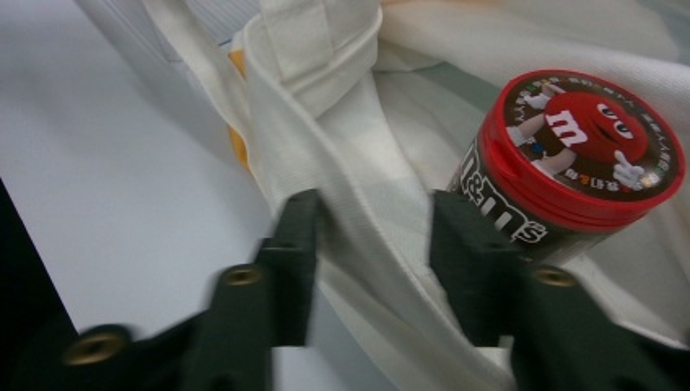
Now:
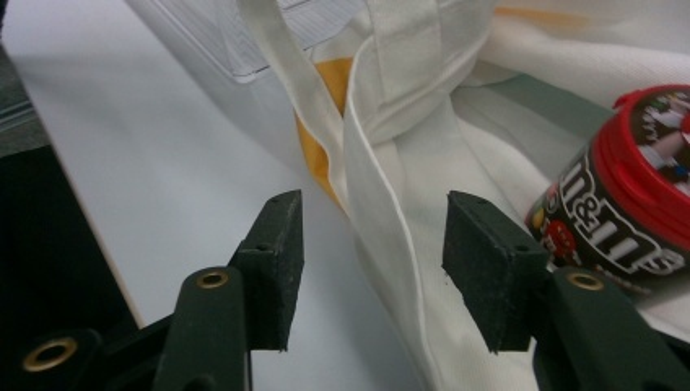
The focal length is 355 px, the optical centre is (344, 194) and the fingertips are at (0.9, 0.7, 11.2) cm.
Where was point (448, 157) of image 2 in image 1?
[369, 140]
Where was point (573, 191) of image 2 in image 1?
[467, 169]
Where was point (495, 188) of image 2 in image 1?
[410, 168]
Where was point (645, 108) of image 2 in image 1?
[520, 92]
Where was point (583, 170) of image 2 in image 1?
[473, 150]
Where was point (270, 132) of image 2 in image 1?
[203, 120]
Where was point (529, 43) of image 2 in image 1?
[437, 30]
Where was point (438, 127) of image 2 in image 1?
[362, 111]
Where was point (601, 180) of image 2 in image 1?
[482, 158]
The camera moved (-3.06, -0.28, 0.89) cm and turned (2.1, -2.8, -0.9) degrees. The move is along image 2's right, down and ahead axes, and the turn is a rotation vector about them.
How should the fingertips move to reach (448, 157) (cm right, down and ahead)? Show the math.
Same point in image 1: (369, 140)
Lens distortion: small
Without the rotation = (369, 140) rotated by (-2.1, 2.8, 0.9) degrees = (387, 154)
Shift in x = 387 - 448 = -61 px
Pixels from centre = 387 - 344 = 43 px
Depth = (focal length * move right - pixels from centre * move ahead) / shift = (355 * (-3.06) - 43 * 0.89) / (-61) = (-1086.3 - 38.27) / (-61) = -1124.57 / (-61) = 18.4 cm
Right of the camera = (x - centre x) * depth / focal length = (448 - 344) * 18.4 / 355 = 5.4 cm
Down from the camera = (y - centre y) * depth / focal length = (157 - 194) * 18.4 / 355 = -1.9 cm
Offset = (right, down, depth) - fingertips = (5.4, -1.9, 18.4) - (0.9, 0.7, 11.2) = (4.5, -2.6, 7.2) cm
Would the fingertips close on that exact spot? no
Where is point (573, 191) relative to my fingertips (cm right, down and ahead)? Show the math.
Same point in image 1: (467, 169)
Lens distortion: small
Without the rotation = (467, 169) rotated by (-2.1, 2.8, 0.9) degrees = (487, 184)
Shift in x = 487 - 573 = -86 px
Pixels from centre = 487 - 344 = 143 px
Depth = (focal length * move right - pixels from centre * move ahead) / shift = (355 * (-3.06) - 143 * 0.89) / (-86) = (-1086.3 - 127.27) / (-86) = -1213.57 / (-86) = 14.1 cm
Right of the camera = (x - centre x) * depth / focal length = (573 - 344) * 14.1 / 355 = 9.1 cm
Down from the camera = (y - centre y) * depth / focal length = (191 - 194) * 14.1 / 355 = -0.1 cm
Offset = (right, down, depth) - fingertips = (9.1, -0.1, 14.1) - (0.9, 0.7, 11.2) = (8.2, -0.8, 2.9) cm
Would the fingertips close on that exact spot? no
